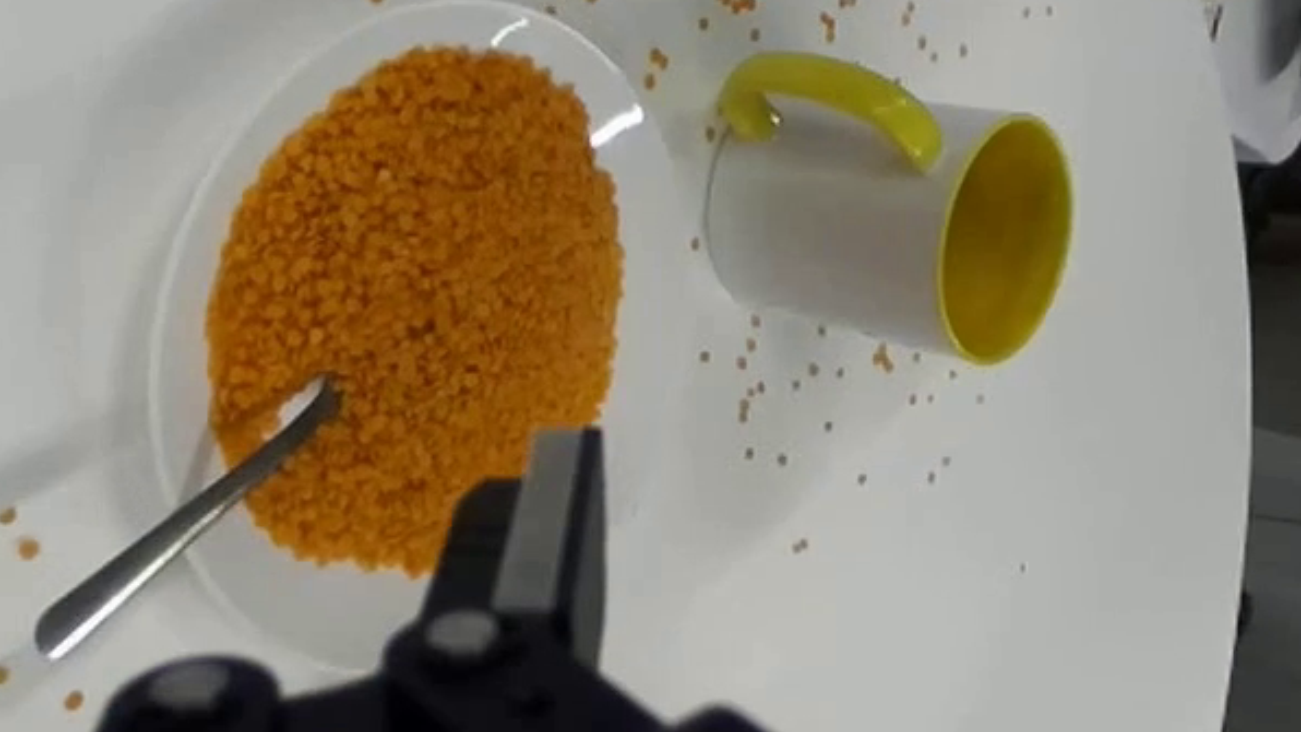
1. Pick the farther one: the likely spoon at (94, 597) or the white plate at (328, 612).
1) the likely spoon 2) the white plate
2
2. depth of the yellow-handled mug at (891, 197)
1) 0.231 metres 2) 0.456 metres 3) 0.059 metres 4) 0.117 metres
2
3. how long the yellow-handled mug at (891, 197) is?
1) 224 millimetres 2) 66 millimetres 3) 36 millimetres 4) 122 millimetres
4
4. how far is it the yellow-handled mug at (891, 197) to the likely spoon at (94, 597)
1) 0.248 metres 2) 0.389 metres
1
